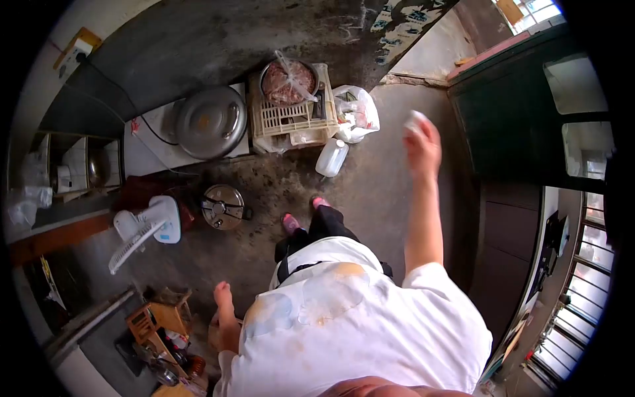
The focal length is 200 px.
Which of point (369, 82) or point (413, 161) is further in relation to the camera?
point (369, 82)

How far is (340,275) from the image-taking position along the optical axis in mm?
298

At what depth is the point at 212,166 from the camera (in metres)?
1.123

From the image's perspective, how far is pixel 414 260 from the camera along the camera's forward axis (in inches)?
14.92

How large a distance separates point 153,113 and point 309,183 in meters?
1.002

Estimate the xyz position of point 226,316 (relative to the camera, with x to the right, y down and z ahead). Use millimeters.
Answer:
(-235, 329, 465)

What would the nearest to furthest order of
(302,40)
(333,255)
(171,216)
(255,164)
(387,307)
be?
(387,307) → (333,255) → (302,40) → (171,216) → (255,164)

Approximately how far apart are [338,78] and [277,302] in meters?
1.031

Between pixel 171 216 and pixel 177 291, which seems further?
pixel 177 291

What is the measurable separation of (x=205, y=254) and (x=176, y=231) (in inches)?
15.74

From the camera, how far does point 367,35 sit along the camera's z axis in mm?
543

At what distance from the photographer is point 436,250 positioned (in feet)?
1.187

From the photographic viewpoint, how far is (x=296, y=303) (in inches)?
10.81

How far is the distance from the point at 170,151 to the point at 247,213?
1.784 feet

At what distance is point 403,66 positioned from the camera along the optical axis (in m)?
1.162

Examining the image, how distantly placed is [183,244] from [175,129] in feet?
3.327

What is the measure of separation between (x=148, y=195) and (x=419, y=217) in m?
1.261

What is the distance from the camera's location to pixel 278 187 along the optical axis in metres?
1.306

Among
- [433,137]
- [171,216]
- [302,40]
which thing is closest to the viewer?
[433,137]

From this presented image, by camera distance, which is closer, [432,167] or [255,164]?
[432,167]

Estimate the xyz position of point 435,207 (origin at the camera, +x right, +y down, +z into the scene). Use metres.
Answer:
(0.264, 0.017, 0.371)

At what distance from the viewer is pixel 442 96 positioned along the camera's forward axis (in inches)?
48.55

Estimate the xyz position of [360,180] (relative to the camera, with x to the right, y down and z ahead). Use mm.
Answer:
(335, -126, 1315)
